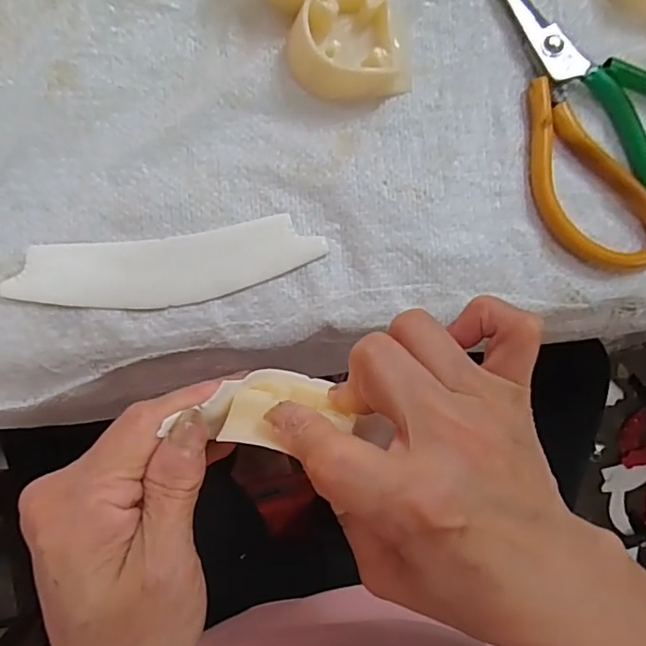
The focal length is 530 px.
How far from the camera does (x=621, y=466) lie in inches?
40.59

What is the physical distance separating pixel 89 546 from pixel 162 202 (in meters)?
0.18

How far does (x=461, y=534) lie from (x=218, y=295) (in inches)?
6.42

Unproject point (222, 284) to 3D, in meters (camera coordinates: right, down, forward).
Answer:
(-0.051, -0.019, 0.265)

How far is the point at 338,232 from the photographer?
0.28 m

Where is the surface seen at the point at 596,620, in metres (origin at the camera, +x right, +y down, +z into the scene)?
(0.091, 0.100, 0.175)

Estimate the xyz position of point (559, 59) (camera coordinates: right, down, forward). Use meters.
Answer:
(0.120, -0.134, 0.301)

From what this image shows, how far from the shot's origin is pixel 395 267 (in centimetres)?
28.0

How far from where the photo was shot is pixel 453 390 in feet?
0.59

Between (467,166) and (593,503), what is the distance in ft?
3.12

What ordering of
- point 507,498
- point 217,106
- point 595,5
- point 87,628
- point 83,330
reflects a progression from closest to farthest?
point 87,628 → point 507,498 → point 83,330 → point 217,106 → point 595,5

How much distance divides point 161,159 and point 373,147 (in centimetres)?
10.9

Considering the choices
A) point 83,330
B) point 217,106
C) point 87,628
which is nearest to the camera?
point 87,628

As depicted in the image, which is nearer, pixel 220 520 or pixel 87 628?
pixel 87 628

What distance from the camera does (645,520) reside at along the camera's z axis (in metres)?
1.03

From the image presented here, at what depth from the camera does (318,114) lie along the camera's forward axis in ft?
0.95

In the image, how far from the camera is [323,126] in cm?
28.7

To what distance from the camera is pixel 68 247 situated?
0.835 feet

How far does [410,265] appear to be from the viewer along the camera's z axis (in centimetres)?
28.1

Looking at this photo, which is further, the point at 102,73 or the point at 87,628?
the point at 102,73

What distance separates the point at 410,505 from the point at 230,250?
16.4 centimetres

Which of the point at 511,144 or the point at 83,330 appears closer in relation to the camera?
the point at 83,330

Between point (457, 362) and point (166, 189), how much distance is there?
17.3 cm
